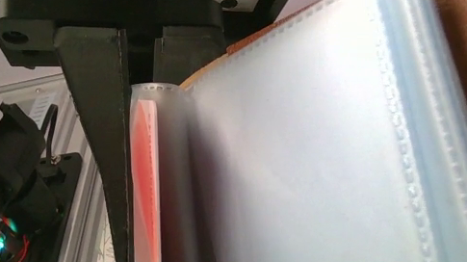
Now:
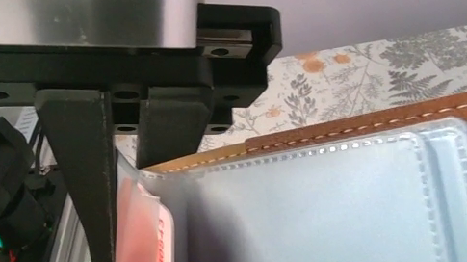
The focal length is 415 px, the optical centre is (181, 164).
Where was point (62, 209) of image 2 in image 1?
[73, 194]
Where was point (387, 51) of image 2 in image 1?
hidden
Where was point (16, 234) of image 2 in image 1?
[30, 219]
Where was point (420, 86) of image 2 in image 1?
hidden
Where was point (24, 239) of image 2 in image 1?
[37, 223]
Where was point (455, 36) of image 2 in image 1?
hidden
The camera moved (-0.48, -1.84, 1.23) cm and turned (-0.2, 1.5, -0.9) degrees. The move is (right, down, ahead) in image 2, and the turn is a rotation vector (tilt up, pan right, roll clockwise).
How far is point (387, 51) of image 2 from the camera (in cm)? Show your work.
Match in image 1: hidden, so can't triangulate
Depth ≈ 55.5 cm
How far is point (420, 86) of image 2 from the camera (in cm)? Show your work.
Match in image 1: hidden, so can't triangulate
Depth ≈ 49.7 cm
